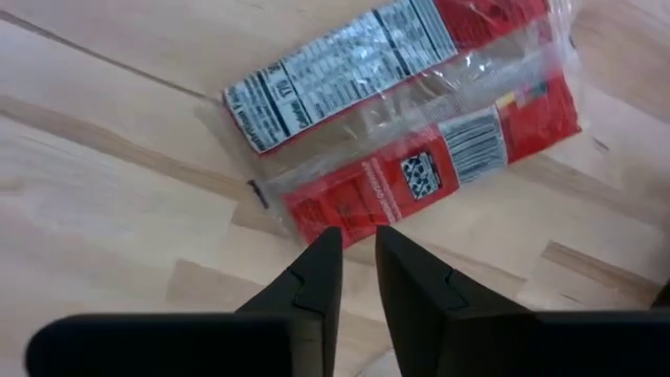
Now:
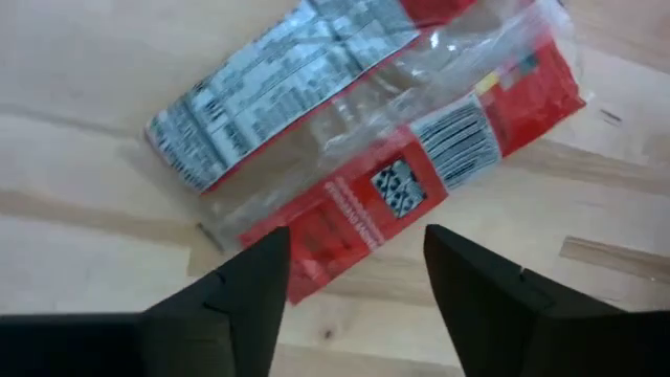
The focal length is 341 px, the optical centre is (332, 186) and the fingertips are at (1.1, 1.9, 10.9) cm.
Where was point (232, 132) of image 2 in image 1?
[298, 107]
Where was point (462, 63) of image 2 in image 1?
[488, 81]
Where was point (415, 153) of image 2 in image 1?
[439, 148]
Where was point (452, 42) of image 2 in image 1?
[483, 63]
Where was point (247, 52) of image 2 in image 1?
[318, 45]
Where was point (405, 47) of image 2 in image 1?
[446, 62]
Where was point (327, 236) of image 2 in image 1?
[356, 205]
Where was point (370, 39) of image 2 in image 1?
[418, 50]
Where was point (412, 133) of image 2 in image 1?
[440, 131]
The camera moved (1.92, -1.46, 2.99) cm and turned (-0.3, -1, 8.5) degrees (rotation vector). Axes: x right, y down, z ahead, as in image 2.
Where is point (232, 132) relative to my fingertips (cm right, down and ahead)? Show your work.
Same point in image 1: (298, 107)
Lens distortion: small
Without the rotation = (298, 107) rotated by (0.3, 1, -8.5) degrees = (293, 111)
Disparity in x = 293 - 232 = 61 px
Pixels from centre = 293 - 332 = -39 px
Depth = (focal length × move right - pixels from centre × move ahead) / disparity = (341 × 1.92 - (-39) × 2.99) / 61 = (654.72 - (-116.61)) / 61 = 771.33 / 61 = 12.6 cm
Right of the camera = (x - centre x) × depth / focal length = (232 - 332) × 12.6 / 341 = -3.7 cm
Down from the camera = (y - centre y) × depth / focal length = (132 - 186) × 12.6 / 341 = -2.0 cm
Offset = (right, down, depth) - fingertips = (-3.7, -2.0, 12.6) - (1.1, 1.9, 10.9) = (-4.8, -3.9, 1.7) cm
Between the fingers? no
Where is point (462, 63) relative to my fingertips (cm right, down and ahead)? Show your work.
Same point in image 1: (488, 81)
Lens distortion: small
Without the rotation = (488, 81) rotated by (0.3, 1, -8.5) degrees = (478, 56)
Disparity in x = 478 - 462 = 16 px
Pixels from centre = 478 - 332 = 146 px
Depth = (focal length × move right - pixels from centre × move ahead) / disparity = (341 × 1.92 - 146 × 2.99) / 16 = (654.72 - 436.54) / 16 = 218.18 / 16 = 13.6 cm
Right of the camera = (x - centre x) × depth / focal length = (462 - 332) × 13.6 / 341 = 5.2 cm
Down from the camera = (y - centre y) × depth / focal length = (63 - 186) × 13.6 / 341 = -4.9 cm
Offset = (right, down, depth) - fingertips = (5.2, -4.9, 13.6) - (1.1, 1.9, 10.9) = (4.1, -6.8, 2.7) cm
Between the fingers? no
